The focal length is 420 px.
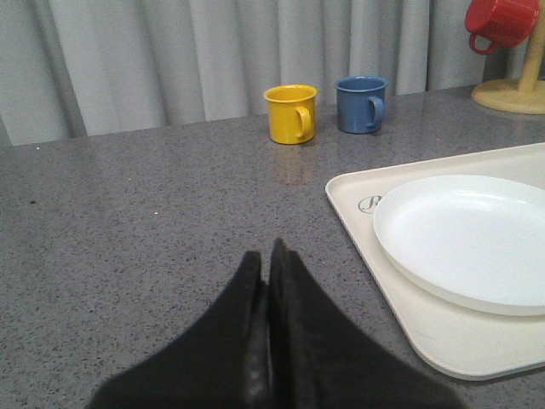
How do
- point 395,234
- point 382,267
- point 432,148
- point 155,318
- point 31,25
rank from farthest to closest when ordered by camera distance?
point 31,25
point 432,148
point 395,234
point 382,267
point 155,318

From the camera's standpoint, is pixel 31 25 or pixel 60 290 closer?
pixel 60 290

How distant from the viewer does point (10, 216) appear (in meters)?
0.485

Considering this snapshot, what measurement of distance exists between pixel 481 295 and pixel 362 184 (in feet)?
0.628

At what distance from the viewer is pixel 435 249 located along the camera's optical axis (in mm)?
371

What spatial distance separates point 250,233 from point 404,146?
270mm

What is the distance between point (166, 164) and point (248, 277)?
49.8cm

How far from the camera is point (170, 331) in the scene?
31.6cm

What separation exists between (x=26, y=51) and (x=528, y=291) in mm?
698

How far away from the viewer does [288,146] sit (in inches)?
23.67

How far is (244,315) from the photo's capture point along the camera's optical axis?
0.272 feet

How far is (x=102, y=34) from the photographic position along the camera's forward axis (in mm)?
632

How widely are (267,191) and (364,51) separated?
0.355 meters

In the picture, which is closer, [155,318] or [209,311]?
[209,311]

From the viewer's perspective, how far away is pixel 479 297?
30.0cm

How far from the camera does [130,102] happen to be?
2.252 ft

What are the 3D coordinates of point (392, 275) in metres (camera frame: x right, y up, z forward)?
(0.100, -0.075, 0.349)

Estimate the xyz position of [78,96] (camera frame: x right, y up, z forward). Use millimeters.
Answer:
(-309, 141, 670)

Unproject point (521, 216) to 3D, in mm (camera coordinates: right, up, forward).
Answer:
(235, -30, 399)

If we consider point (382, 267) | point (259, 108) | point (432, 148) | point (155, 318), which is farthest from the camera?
point (259, 108)

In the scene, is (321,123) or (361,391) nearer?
(361,391)

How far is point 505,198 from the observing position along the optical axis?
418mm

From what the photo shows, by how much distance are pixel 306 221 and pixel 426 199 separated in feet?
0.414
